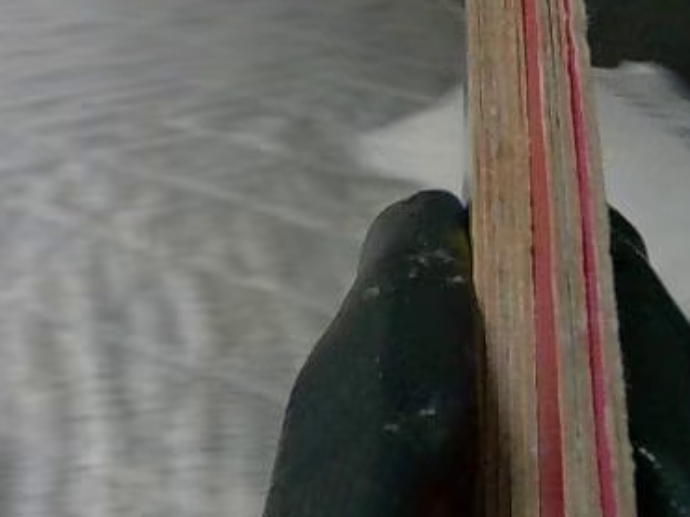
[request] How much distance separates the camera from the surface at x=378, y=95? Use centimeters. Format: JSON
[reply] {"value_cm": 88.8}
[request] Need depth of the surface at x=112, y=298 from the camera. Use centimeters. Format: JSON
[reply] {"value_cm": 63.1}
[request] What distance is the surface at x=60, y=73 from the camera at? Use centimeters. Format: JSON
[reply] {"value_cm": 90.6}
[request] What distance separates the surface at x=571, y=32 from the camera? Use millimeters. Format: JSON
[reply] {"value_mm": 77}
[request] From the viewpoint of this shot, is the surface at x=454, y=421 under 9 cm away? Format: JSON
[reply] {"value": true}
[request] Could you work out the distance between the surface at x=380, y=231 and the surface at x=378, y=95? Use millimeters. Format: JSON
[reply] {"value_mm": 822}
